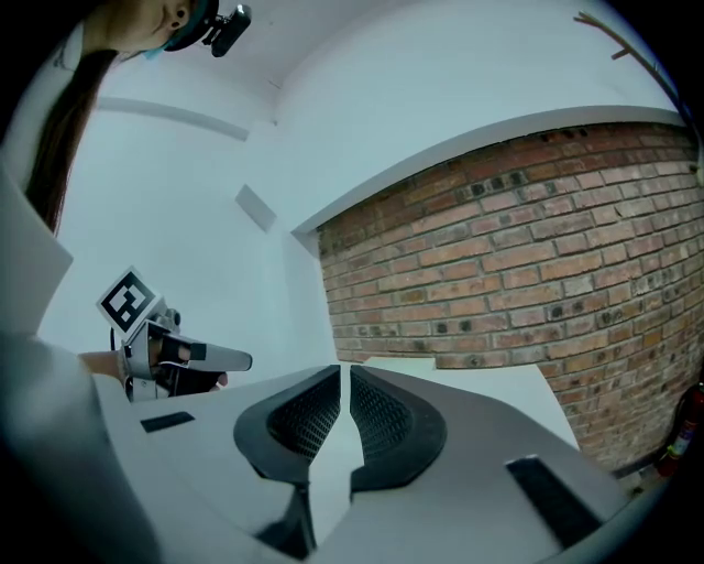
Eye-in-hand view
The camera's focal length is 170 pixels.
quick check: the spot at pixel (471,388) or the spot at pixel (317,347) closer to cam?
The spot at pixel (471,388).
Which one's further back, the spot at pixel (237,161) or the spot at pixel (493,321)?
The spot at pixel (237,161).
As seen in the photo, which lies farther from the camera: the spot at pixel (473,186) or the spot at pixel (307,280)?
The spot at pixel (307,280).
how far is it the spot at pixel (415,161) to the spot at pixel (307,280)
63.5 centimetres.
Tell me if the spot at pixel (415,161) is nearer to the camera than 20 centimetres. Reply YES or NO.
NO.
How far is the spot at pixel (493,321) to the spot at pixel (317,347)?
68.8 centimetres.
